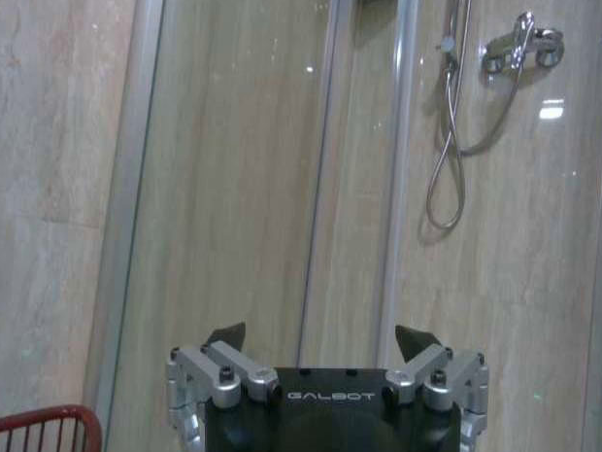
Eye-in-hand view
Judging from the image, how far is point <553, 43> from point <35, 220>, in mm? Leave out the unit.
1295
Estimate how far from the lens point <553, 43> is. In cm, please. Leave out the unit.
93.2
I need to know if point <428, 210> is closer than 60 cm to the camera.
Nope
